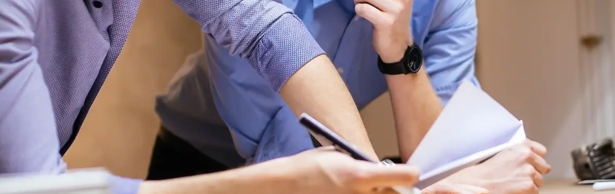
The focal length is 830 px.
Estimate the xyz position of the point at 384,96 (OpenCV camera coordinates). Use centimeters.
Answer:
(13, 0, 136)

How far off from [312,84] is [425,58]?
0.30 meters

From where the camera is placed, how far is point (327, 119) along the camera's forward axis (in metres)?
1.09

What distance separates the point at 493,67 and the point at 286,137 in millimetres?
1854

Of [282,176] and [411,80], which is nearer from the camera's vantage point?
[282,176]

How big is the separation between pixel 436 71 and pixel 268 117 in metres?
0.28

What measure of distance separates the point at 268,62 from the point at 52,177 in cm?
64

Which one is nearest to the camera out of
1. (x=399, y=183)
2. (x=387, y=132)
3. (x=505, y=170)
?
(x=399, y=183)

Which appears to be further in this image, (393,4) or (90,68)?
(393,4)

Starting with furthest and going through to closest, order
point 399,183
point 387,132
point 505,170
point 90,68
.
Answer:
point 387,132 > point 505,170 > point 90,68 > point 399,183

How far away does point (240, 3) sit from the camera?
1100 millimetres

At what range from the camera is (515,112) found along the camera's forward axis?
9.24 ft

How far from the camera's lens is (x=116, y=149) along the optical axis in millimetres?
1081

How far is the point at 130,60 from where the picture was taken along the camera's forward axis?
1.11m

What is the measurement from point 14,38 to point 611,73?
2.42 m

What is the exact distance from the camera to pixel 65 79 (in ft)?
2.66

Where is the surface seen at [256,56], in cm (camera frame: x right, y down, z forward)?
(-7, -5, 113)

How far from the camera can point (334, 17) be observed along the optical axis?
1286 millimetres

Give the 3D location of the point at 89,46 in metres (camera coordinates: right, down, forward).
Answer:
(-0.22, -0.05, 0.84)

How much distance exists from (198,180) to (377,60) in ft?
2.01

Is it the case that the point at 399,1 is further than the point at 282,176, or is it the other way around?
the point at 399,1

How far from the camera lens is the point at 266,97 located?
1.25 meters

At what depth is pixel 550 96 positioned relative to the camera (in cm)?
282
